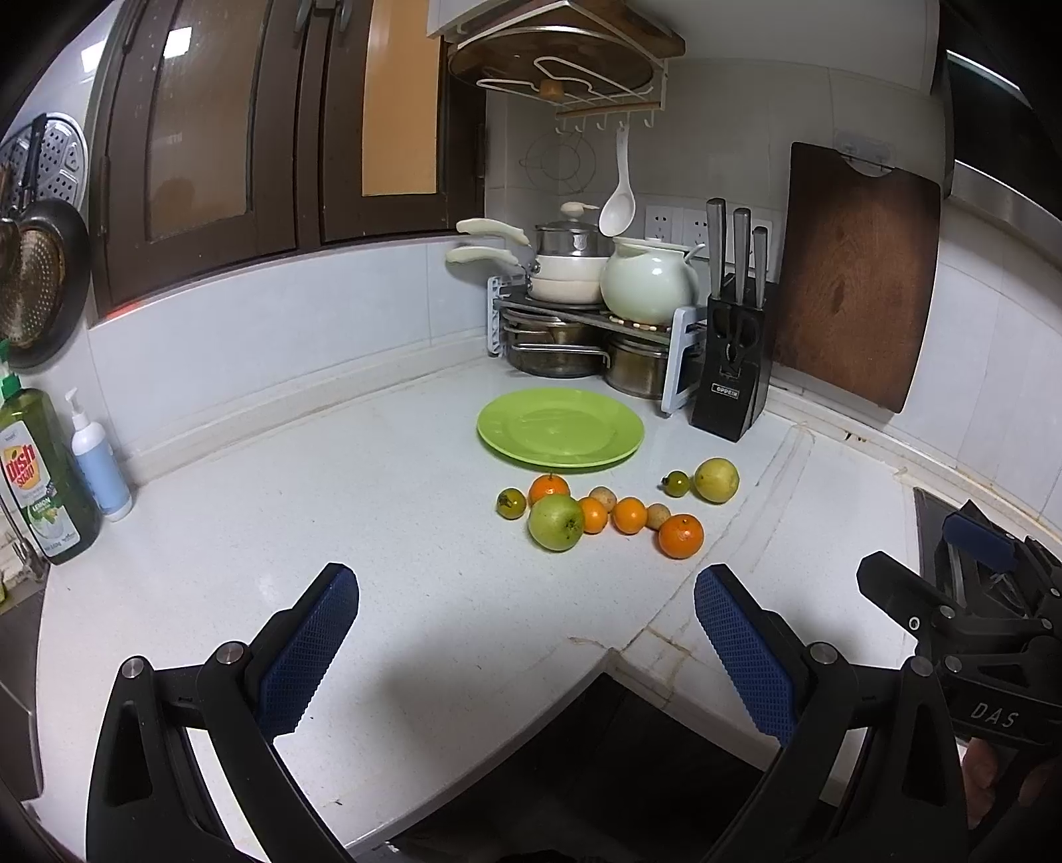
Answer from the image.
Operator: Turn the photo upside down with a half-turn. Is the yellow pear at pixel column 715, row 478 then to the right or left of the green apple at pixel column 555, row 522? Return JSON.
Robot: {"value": "left"}
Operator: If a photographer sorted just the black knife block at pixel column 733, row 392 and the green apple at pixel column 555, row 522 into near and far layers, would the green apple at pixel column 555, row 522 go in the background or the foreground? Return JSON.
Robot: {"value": "the foreground"}
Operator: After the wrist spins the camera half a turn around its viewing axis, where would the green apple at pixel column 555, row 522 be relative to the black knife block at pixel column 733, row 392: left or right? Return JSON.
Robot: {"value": "right"}
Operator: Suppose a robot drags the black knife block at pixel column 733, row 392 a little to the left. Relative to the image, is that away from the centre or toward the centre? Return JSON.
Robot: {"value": "toward the centre"}
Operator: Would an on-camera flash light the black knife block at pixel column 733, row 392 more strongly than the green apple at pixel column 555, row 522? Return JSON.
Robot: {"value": "no"}
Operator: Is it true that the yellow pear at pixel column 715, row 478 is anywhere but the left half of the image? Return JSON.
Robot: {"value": "yes"}
